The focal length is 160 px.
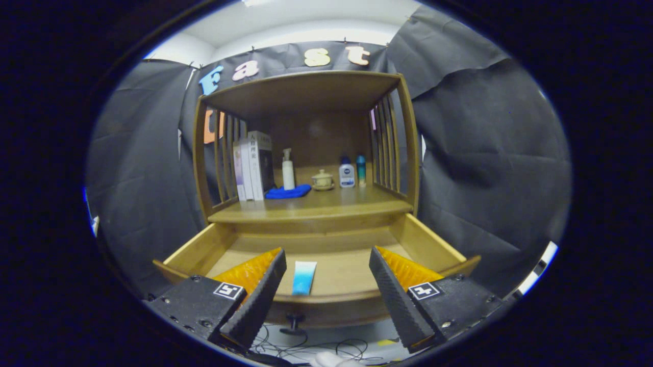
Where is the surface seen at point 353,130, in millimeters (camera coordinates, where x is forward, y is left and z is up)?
(657, -94, 273)

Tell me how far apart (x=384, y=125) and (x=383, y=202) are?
286 mm

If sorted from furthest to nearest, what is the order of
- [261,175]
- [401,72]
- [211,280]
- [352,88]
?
[401,72] > [261,175] > [352,88] > [211,280]

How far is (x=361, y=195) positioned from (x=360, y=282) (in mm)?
309

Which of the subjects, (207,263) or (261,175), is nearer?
(207,263)

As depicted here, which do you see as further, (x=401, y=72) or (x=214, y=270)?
(x=401, y=72)

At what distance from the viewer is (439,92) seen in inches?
22.69

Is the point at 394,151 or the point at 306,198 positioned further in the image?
the point at 306,198

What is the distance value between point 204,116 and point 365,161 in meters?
0.62

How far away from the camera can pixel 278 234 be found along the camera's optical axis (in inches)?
18.34

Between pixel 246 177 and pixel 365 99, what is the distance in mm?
519

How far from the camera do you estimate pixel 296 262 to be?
0.34 m

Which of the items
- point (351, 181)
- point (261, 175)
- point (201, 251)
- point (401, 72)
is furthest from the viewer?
point (401, 72)

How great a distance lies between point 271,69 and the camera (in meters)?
0.85

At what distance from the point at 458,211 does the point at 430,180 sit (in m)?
0.30

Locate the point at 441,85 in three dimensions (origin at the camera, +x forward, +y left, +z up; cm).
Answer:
(53.8, -58.1, 61.6)

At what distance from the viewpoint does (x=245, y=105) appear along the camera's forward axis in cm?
42.1

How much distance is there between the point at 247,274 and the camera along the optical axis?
8.6 cm

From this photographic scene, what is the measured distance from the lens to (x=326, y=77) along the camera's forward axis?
31.9 centimetres

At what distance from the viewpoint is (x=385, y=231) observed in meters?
0.47

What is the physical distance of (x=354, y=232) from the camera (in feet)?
1.55

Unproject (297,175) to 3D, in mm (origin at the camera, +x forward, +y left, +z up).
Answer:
(680, 140, 54)

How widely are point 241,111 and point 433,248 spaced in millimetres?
719
